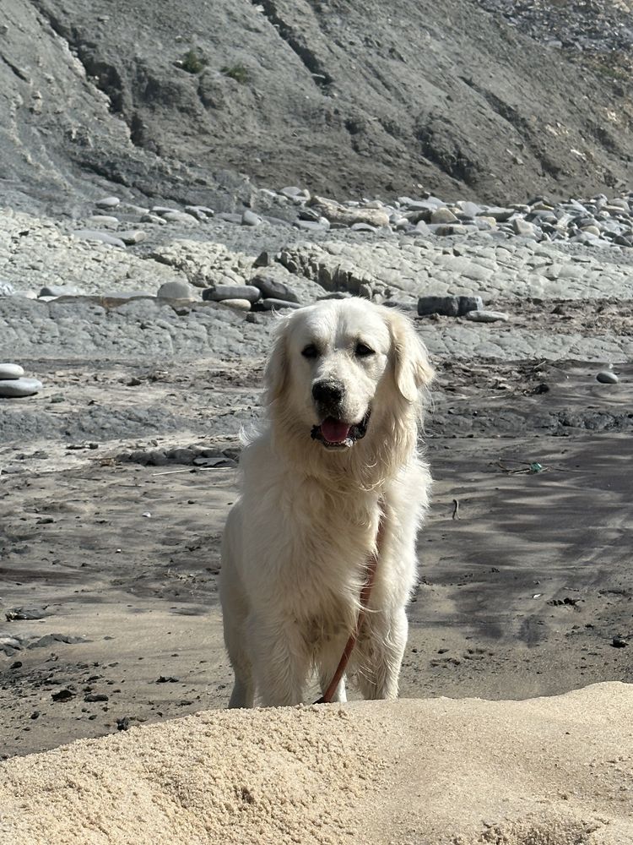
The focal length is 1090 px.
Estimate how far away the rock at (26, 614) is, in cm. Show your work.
Edges: (4, 615), (47, 612)
Physical span ≈ 24.9 cm
Span in the image = √((47 - 4)² + (615 - 612)²) = 43 px
Distance from the camera = focal length · physical span / span in the image = 1090 · 24.9 / 43 = 631.2 cm
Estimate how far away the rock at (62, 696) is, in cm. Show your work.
Edges: (51, 700), (75, 692)
Physical span ≈ 11.7 cm
Span in the image = √((75 - 51)² + (700 - 692)²) = 25 px
Distance from the camera = focal length · physical span / span in the image = 1090 · 11.7 / 25 = 510.1 cm
